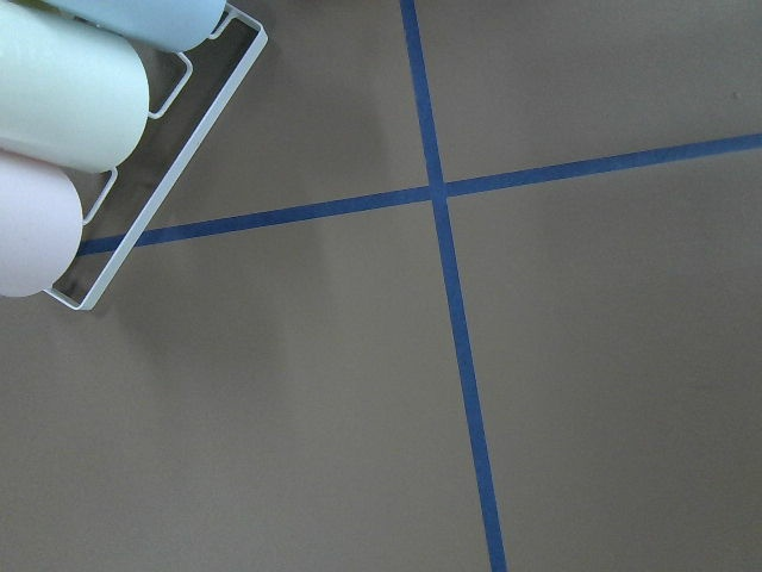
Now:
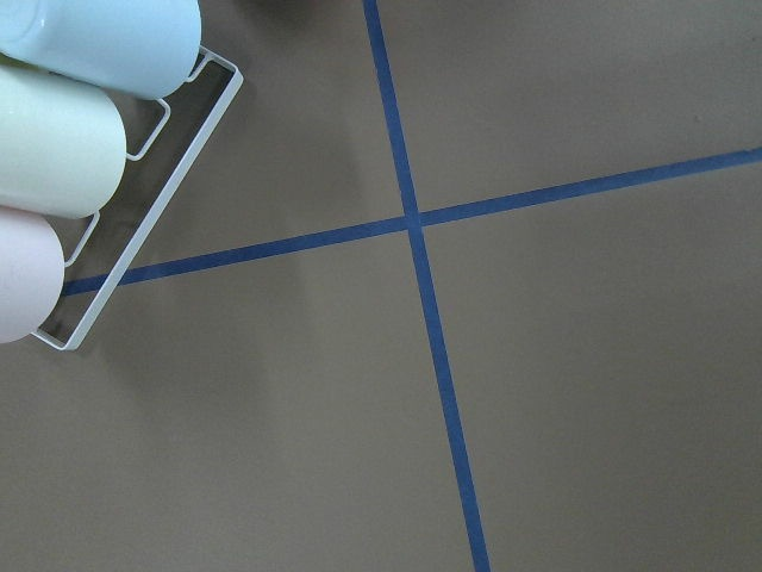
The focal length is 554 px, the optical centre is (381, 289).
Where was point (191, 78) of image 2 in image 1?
[214, 35]
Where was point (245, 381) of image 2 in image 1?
[261, 349]
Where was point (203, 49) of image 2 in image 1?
[227, 6]
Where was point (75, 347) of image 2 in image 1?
[90, 307]
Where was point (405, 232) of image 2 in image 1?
[429, 203]
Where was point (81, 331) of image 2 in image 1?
[96, 291]
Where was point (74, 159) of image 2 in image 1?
[95, 108]
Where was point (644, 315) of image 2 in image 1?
[672, 296]
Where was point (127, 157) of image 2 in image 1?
[148, 115]
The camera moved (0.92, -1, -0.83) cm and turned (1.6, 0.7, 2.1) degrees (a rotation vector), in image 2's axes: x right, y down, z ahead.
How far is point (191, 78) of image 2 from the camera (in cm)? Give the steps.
Same point in image 1: (214, 35)
Lens distortion: small
Corrected for the turn = (214, 35) rotated by (-1.6, -0.7, -2.1) degrees = (200, 59)
Disparity in y = 59 - 78 = -19 px
Pixels from centre = 59 - 289 = -230 px
Depth = (focal length × move down - pixels from centre × move ahead) / disparity = (554 × (-1) - (-230) × (-0.83)) / (-19) = (-554 - 190.9) / (-19) = -744.9 / (-19) = 39.2 cm
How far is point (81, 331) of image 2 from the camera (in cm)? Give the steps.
Same point in image 1: (96, 291)
Lens distortion: small
Corrected for the turn = (96, 291) rotated by (-1.6, -0.7, -2.1) degrees = (88, 317)
Disparity in y = 317 - 331 = -14 px
Pixels from centre = 317 - 289 = 28 px
Depth = (focal length × move down - pixels from centre × move ahead) / disparity = (554 × (-1) - 28 × (-0.83)) / (-14) = (-554 - (-23.24)) / (-14) = -530.76 / (-14) = 37.9 cm
